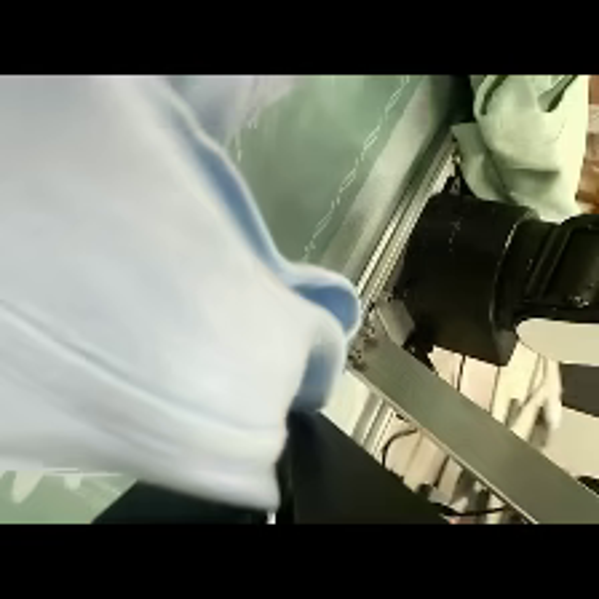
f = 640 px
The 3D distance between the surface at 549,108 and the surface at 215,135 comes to 27.9 cm.
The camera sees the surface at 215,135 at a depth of 31.5 cm.
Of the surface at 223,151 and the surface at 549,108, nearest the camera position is the surface at 223,151.
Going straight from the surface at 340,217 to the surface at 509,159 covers 15.5 cm.
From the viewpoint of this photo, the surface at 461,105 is 53.2 cm away.
